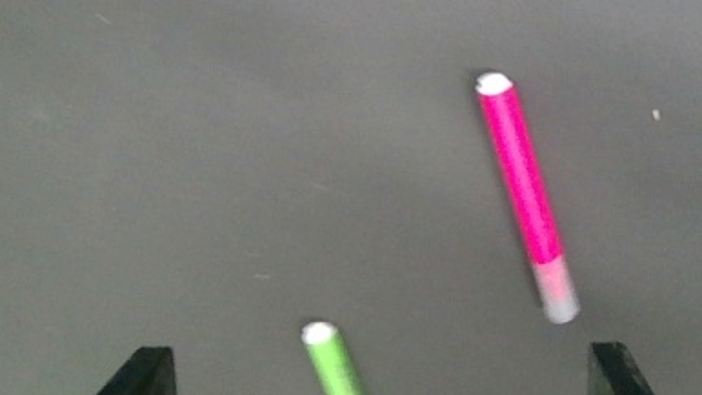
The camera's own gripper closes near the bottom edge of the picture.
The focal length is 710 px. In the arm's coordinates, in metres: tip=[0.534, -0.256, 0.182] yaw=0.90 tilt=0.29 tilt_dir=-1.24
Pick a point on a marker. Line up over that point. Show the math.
Marker: pixel (493, 88)
Going straight down, the gripper lands at: (469, 127)
Offset right in the picture ≈ 0.013 m
Offset up in the picture ≈ 0.023 m
Picture right, in the arm's axes = (cos(yaw), sin(yaw)) = (cos(0.90), sin(0.90)) = (0.622, 0.783)
Picture up, in the arm's axes = (-sin(yaw), cos(yaw)) = (-0.783, 0.622)
Move = offset right × picture right + offset up × picture up = 0.013 × (0.622, 0.783) + 0.023 × (-0.783, 0.622) = (-0.010, 0.024) m
New position = tip + move = (0.534, -0.256) + (-0.010, 0.024) = (0.524, -0.232) m
Length of the move = √((-0.010)² + 0.024²) = 0.026 m
Lined up before moving (within 0.02 m)? 0.026 ≥ 0.02, so no
